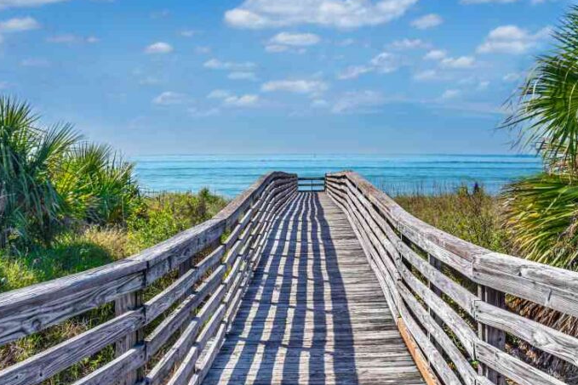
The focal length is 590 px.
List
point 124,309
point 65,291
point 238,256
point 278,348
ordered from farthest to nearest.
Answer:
point 238,256 > point 278,348 > point 124,309 > point 65,291

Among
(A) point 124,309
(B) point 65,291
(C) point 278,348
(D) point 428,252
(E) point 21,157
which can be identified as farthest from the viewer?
(E) point 21,157

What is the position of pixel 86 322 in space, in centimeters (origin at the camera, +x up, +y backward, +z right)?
(-143, -675, -223)

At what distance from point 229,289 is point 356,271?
3.40 metres

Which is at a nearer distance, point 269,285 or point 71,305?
point 71,305

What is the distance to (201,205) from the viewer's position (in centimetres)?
1770

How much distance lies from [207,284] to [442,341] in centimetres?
217

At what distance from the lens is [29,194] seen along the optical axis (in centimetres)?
1030

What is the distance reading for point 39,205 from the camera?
412 inches

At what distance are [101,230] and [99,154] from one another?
2661mm

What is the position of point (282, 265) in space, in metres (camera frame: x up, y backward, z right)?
(-1.26, -10.35, -0.11)

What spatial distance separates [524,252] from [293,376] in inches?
112

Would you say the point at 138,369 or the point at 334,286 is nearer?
the point at 138,369

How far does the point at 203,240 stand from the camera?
5.09 meters

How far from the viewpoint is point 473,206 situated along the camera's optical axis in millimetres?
13222

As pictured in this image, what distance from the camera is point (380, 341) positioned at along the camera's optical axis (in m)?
6.21

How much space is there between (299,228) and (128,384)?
11799mm

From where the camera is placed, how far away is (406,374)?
17.1 ft

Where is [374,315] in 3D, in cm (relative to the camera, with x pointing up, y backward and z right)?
(-148, -717, 103)

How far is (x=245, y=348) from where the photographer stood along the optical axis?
6102mm

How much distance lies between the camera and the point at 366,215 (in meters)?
11.1

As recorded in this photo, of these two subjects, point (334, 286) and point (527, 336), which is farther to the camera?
point (334, 286)

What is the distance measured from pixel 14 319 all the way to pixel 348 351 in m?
4.13
